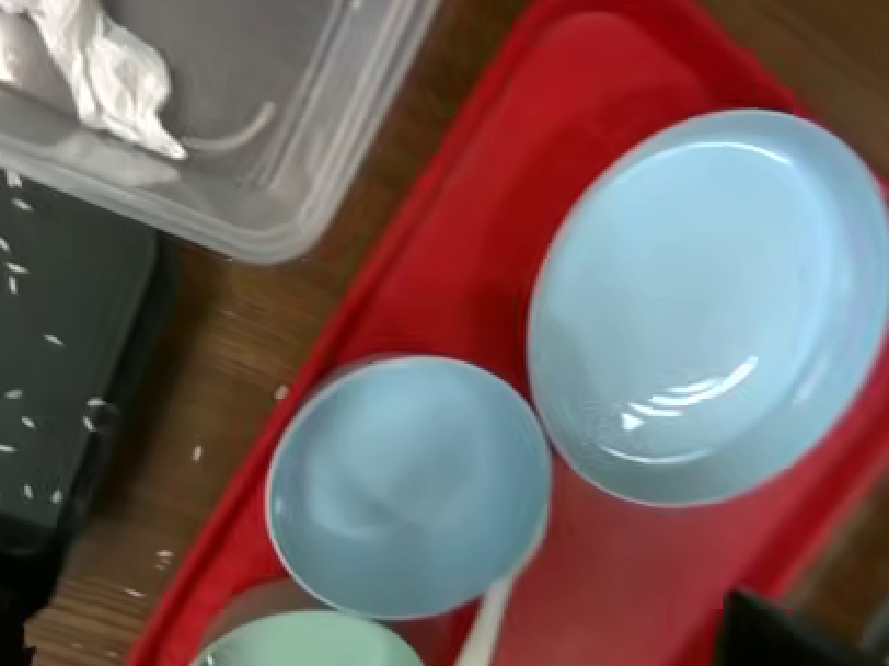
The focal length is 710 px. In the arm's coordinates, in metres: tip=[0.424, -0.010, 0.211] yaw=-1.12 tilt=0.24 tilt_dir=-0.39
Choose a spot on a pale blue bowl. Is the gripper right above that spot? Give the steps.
Pale blue bowl: at (408, 489)
Spot straight below the gripper: (280, 302)
Offset right in the image: about 0.058 m
Offset up in the image: about -0.090 m
Image right, in the arm's axes = (cos(yaw), sin(yaw)) = (cos(-1.12), sin(-1.12)) = (0.436, -0.900)
Image up, in the arm's axes = (-sin(yaw), cos(yaw)) = (0.900, 0.436)
Move = offset right * image right + offset up * image up = 0.058 * (0.436, -0.900) + (-0.090) * (0.900, 0.436) = (-0.056, -0.091) m
New position = tip + move = (0.424, -0.010) + (-0.056, -0.091) = (0.368, -0.101) m
Distance to move = sqrt((-0.056)^2 + (-0.091)^2) = 0.107 m
Lined up (within 0.02 m)? 0.107 >= 0.02, so no
